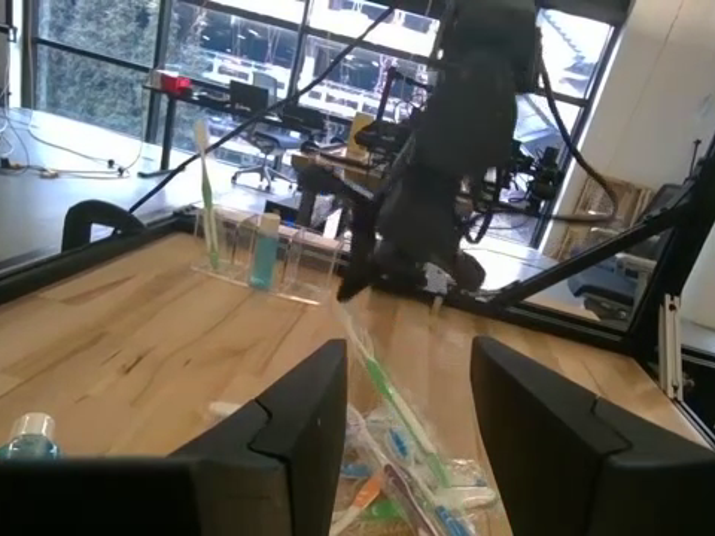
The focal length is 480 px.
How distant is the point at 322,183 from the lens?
39.0 cm

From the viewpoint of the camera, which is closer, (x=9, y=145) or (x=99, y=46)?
(x=9, y=145)

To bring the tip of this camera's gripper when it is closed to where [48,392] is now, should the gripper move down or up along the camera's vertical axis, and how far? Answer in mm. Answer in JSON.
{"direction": "down", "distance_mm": 70}

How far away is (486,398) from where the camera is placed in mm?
94

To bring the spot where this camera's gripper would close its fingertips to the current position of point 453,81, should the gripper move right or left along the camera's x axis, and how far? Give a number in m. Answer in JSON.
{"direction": "right", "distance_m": 0.049}

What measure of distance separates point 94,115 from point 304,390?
5165mm

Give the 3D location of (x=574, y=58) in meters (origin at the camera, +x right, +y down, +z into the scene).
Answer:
(1.780, -1.717, 3.898)

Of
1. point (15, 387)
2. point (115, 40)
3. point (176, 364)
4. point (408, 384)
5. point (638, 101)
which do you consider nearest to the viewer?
point (15, 387)

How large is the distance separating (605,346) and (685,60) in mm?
3973

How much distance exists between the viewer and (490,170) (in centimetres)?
32.8

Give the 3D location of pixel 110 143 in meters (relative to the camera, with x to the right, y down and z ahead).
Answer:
(-2.225, -1.123, 4.408)

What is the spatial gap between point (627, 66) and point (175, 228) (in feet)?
13.416

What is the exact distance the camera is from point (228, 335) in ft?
1.613

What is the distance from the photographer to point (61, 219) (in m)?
2.927

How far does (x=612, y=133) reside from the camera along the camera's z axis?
3863 mm

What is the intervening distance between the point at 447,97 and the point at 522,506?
278 millimetres

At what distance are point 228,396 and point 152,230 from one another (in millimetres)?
372

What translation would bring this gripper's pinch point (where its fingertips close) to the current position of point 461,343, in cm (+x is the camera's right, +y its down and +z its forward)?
(11.9, 7.6, 50.2)

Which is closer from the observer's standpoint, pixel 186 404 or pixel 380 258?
pixel 186 404

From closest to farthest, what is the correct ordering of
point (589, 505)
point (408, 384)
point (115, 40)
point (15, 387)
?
point (589, 505) → point (15, 387) → point (408, 384) → point (115, 40)

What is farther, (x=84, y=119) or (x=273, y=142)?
(x=84, y=119)

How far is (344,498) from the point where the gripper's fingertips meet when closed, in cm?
25.3

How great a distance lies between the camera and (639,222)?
659 millimetres

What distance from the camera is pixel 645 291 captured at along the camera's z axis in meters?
0.693

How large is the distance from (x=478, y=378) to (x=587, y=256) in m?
0.653

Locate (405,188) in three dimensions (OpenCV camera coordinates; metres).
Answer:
(0.036, -0.058, 0.355)

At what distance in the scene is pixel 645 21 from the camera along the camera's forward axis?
11.772ft
